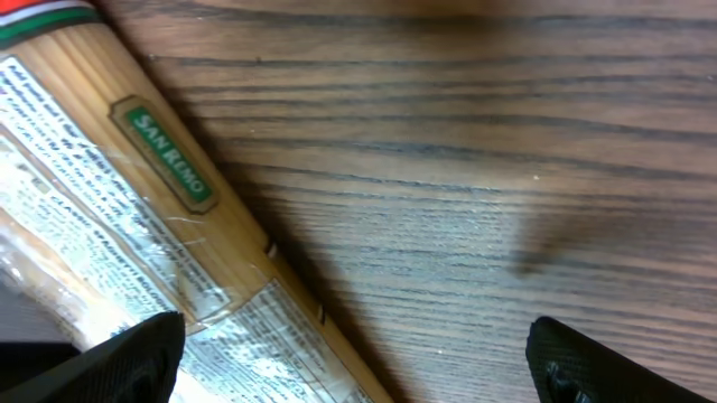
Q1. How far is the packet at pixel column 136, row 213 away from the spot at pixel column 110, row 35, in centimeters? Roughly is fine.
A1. 5 cm.

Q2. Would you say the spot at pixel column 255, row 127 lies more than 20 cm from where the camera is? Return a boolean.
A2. False

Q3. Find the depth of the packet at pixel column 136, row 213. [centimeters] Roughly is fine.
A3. 10 cm.

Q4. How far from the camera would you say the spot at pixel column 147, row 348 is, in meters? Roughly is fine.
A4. 0.08 m.

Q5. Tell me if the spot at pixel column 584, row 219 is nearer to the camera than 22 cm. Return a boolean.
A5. True

